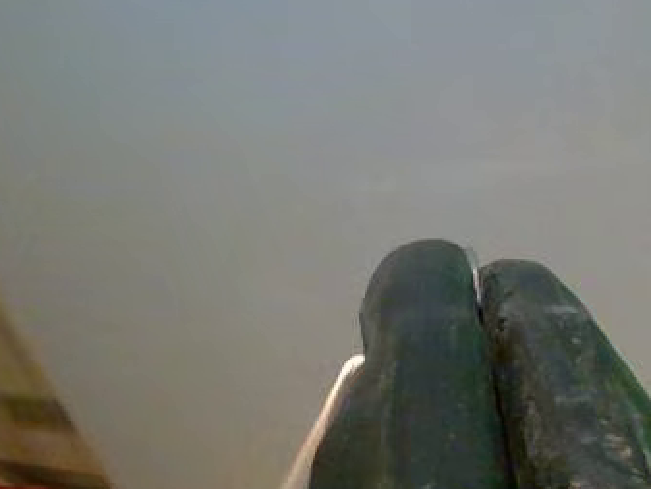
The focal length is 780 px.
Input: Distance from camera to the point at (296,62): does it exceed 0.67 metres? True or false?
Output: False.
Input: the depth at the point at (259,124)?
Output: 48.5 centimetres.
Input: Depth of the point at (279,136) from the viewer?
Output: 48.3 centimetres.
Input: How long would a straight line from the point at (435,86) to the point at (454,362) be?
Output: 36.0 centimetres.
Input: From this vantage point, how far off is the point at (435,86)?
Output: 41.2 centimetres.
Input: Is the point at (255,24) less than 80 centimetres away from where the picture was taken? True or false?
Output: True.
